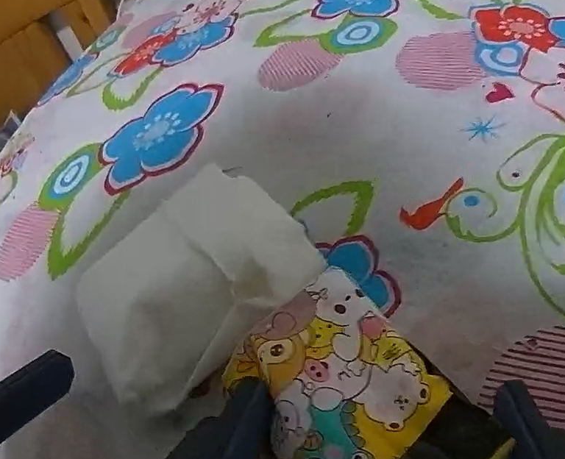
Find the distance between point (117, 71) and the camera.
36.3cm
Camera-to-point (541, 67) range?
19.7cm
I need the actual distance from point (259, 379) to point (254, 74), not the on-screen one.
20.6cm
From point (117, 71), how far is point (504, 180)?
33.0cm
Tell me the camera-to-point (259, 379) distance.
11.2cm
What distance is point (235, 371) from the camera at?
12.5cm
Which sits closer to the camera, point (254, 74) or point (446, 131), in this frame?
point (446, 131)
